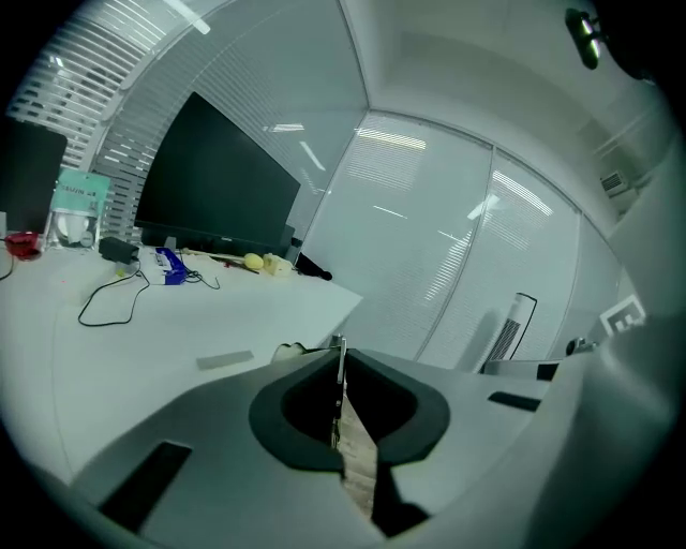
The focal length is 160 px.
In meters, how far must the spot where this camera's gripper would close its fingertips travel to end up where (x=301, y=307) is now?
0.455

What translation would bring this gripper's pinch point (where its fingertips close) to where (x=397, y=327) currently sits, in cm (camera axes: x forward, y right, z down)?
(96.6, 37.1, 33.2)

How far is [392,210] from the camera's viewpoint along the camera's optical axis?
3.609 feet

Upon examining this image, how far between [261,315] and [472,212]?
1.372 metres

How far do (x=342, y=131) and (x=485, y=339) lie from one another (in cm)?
192.5

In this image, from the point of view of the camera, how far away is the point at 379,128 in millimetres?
1140

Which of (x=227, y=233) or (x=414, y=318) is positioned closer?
(x=227, y=233)

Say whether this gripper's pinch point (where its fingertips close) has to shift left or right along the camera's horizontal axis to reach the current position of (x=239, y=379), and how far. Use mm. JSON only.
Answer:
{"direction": "left", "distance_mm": 52}

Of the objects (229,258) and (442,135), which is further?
(442,135)

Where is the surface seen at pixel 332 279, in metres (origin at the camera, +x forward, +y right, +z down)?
(1.205, -0.079, 0.048)

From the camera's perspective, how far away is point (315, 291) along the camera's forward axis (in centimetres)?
79.3

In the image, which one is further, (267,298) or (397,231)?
(397,231)

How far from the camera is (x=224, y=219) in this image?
45.7 centimetres

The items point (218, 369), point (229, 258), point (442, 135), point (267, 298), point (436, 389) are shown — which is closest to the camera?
point (436, 389)

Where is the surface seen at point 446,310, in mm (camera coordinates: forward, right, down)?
(983, 704, 257)

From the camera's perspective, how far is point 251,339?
0.278 m

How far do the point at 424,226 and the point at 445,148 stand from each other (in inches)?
28.78

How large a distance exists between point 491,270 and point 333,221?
1.217 meters

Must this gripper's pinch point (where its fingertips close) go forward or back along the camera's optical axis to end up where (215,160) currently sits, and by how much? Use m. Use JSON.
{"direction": "forward", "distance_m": 0.229}

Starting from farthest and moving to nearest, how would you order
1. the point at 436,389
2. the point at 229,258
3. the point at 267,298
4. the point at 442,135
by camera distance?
the point at 442,135 > the point at 229,258 > the point at 267,298 > the point at 436,389

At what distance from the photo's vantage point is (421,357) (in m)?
1.014

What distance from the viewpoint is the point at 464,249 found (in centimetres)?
95.7

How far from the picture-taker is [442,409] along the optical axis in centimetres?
4.0

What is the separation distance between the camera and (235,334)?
10.56 inches

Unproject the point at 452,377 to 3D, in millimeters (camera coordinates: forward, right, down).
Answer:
(54, 47, 45)

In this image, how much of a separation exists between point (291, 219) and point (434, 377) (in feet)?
3.746

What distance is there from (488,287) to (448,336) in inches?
17.38
